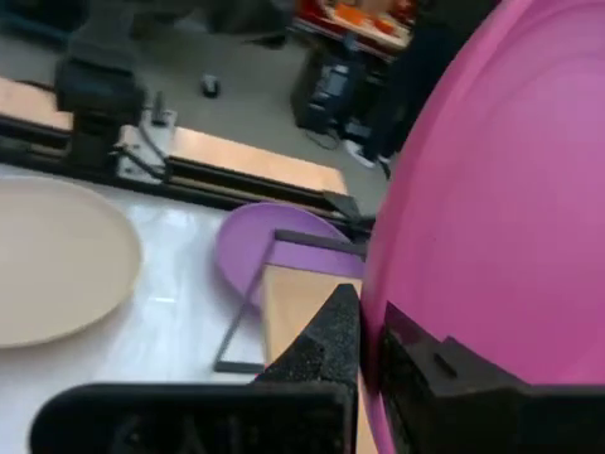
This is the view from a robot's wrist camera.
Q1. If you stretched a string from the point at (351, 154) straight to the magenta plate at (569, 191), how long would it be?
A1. 100.6 inches

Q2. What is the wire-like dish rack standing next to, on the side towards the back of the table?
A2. A purple plate

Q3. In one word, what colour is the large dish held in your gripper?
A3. Pink

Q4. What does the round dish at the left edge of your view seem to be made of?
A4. It seems to be made of smooth plastic or ceramic.

